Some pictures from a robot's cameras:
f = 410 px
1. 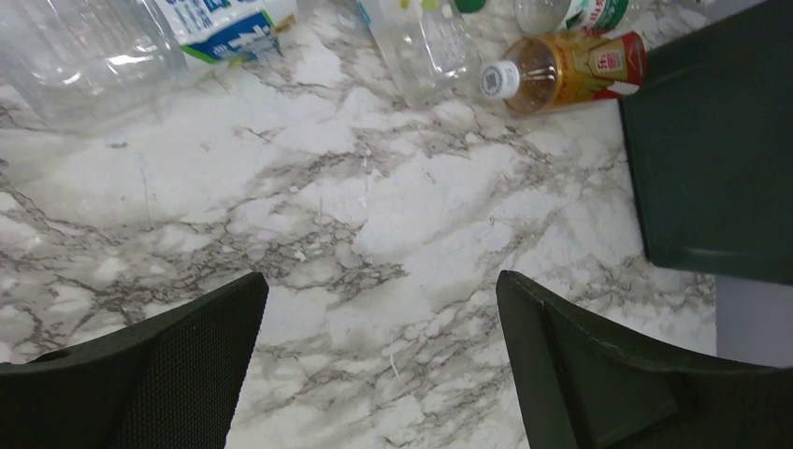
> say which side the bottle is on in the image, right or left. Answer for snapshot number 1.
right
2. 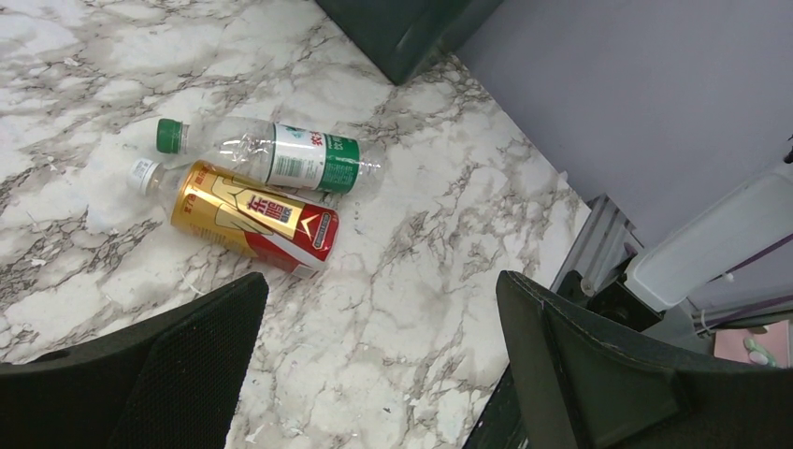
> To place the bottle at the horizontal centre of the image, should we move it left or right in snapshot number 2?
right
